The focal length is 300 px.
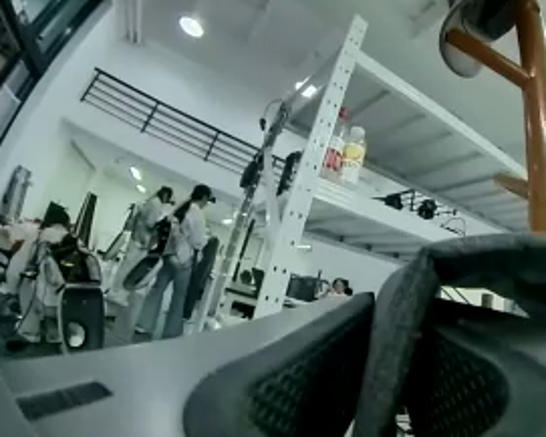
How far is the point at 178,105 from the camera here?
20.748 ft

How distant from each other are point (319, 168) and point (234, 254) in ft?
2.112

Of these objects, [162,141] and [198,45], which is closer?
[198,45]

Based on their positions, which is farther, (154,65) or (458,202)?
(154,65)

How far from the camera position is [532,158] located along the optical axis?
0.174m

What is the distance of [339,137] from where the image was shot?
74.5cm

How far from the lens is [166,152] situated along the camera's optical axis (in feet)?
20.988

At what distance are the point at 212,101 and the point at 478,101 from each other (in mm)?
5560

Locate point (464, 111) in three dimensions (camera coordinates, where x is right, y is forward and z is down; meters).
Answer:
(1.621, 2.142, -0.889)

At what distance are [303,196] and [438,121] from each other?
589 millimetres

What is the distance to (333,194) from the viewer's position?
2.348 feet

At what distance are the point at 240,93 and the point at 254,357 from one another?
22.044ft

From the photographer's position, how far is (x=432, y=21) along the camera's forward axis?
1.341 meters

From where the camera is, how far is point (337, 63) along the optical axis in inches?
29.36

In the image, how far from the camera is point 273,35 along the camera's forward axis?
4.420 metres

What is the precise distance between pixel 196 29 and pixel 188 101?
1.572 meters

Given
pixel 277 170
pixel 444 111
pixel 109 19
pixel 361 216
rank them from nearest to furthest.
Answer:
pixel 361 216
pixel 444 111
pixel 277 170
pixel 109 19

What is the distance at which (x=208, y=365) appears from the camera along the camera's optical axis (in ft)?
0.260

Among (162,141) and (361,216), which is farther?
(162,141)

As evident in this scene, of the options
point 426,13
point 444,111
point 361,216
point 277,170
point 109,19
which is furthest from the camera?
point 109,19

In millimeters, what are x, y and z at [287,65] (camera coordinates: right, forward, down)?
(127, 5048, -2684)

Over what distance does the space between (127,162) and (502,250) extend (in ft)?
24.029

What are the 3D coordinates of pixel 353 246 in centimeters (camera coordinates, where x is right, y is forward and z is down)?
(35.4, 136.9, 13.6)
